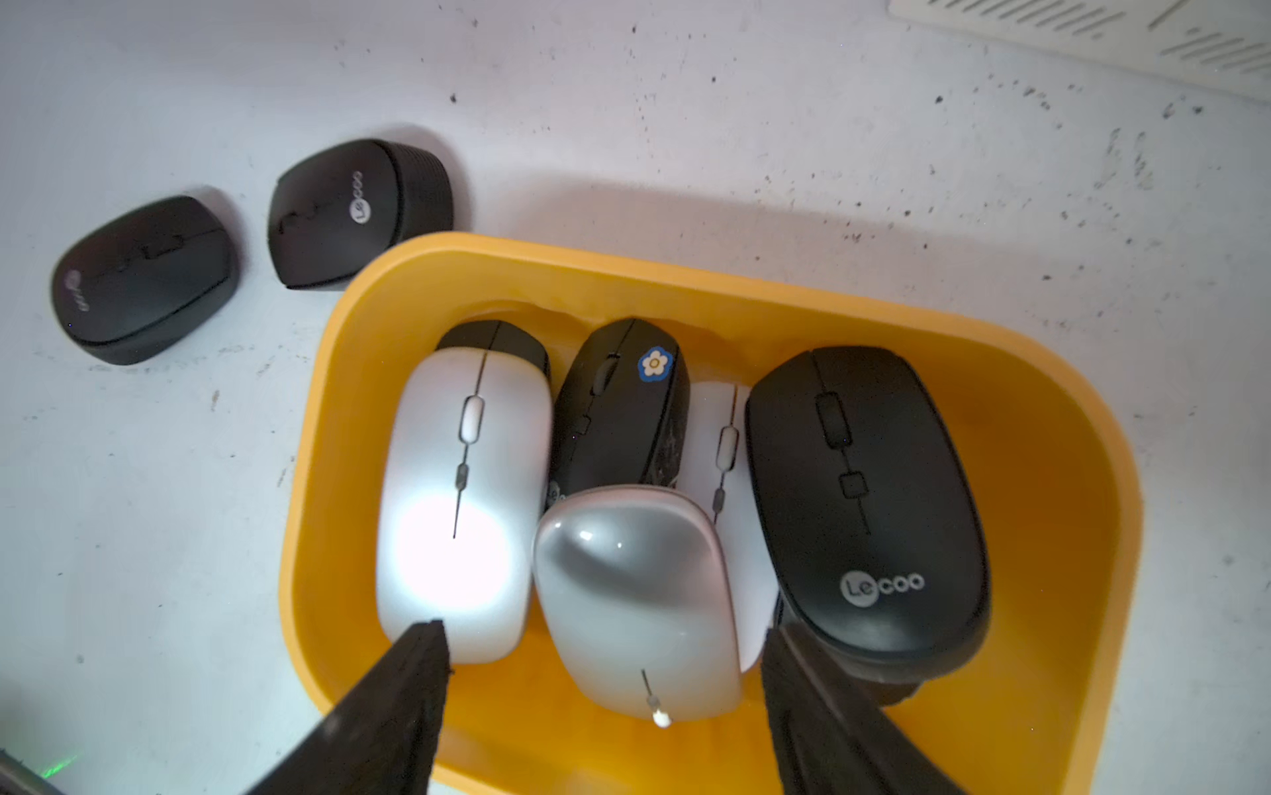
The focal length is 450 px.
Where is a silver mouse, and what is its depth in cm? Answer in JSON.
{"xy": [632, 592], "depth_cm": 13.2}
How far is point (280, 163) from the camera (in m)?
0.23
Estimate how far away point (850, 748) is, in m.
0.07
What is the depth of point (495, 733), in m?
0.16
